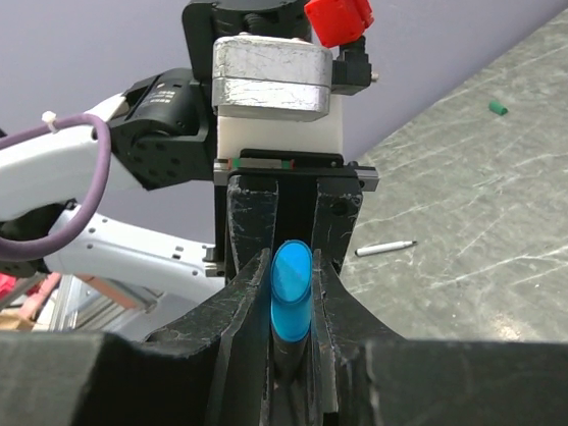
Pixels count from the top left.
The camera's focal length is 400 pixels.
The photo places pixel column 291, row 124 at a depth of 7.2 inches.
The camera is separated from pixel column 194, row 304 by 27.6 inches.
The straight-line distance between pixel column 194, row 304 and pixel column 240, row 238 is 21.8 inches.
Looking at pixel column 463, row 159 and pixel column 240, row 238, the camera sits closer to pixel column 240, row 238.
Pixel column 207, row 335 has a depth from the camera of 3.0 inches.
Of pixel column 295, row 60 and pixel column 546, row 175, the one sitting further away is pixel column 546, row 175.
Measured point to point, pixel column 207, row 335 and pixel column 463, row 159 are 22.8 inches apart.
